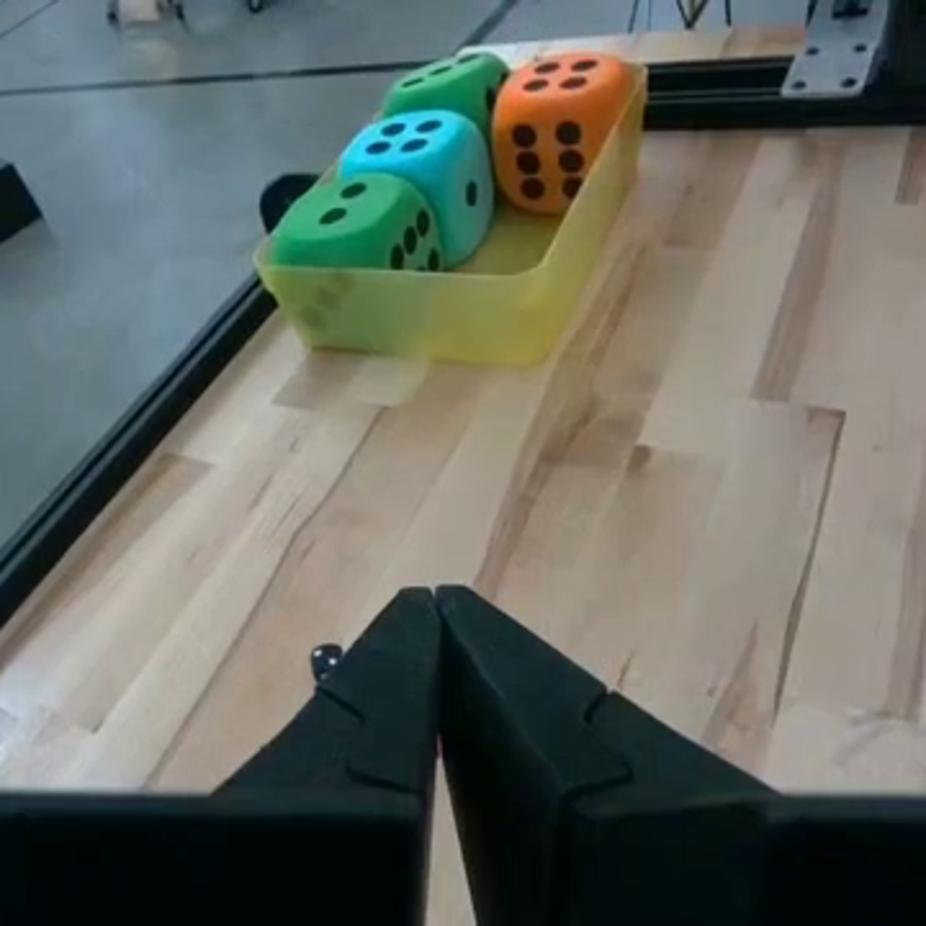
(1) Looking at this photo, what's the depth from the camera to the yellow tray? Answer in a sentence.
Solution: Relative to the camera, the yellow tray sits at a depth of 17.8 inches.
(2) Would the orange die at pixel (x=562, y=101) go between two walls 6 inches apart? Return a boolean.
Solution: True
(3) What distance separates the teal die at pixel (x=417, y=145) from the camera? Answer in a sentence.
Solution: The distance between the lens and the teal die at pixel (x=417, y=145) is 20.5 inches.
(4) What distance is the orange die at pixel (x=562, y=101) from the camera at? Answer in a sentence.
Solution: From the lens, the orange die at pixel (x=562, y=101) is about 20.2 inches away.
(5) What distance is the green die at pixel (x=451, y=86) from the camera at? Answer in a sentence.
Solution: Along the camera's viewing axis, the green die at pixel (x=451, y=86) is 21.9 inches out.
